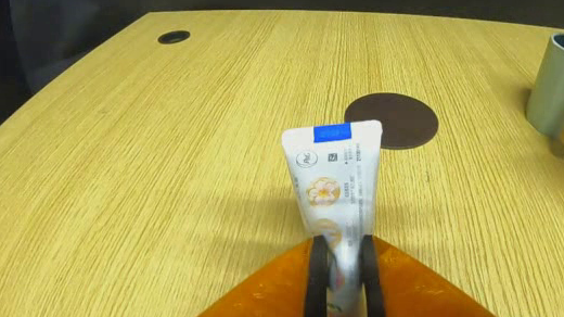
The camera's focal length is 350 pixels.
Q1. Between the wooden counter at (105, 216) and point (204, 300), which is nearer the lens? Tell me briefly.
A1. Looks like point (204, 300).

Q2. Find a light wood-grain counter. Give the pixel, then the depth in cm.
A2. (139, 182), 29.5 cm

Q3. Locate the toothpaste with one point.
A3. (336, 182)

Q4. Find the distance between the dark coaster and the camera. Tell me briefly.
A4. The dark coaster sits about 33.7 cm away.

